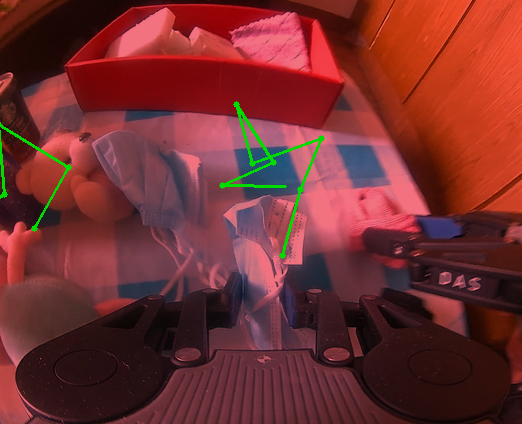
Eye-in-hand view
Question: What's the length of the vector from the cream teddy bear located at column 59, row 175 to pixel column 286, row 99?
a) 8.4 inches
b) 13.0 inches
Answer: a

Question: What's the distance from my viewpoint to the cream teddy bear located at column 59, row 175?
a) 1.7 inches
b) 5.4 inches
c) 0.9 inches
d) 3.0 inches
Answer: b

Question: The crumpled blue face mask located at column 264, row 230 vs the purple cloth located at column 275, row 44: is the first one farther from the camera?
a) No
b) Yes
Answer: a

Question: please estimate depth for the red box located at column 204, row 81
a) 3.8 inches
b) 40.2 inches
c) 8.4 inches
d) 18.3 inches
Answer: c

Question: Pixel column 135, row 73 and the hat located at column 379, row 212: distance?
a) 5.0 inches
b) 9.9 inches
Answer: b

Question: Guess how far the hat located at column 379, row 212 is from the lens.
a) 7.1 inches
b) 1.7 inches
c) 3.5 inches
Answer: a

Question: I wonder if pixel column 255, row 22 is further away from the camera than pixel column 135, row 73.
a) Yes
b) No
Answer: a

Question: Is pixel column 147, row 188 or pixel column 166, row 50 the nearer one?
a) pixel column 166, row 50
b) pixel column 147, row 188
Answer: b

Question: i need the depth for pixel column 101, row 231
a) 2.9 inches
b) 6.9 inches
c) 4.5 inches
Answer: b

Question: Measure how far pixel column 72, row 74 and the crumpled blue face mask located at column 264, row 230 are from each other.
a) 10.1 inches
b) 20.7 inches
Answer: a

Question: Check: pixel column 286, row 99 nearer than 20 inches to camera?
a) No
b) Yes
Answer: b

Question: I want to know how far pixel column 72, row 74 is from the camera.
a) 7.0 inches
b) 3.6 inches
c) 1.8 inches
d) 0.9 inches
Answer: a

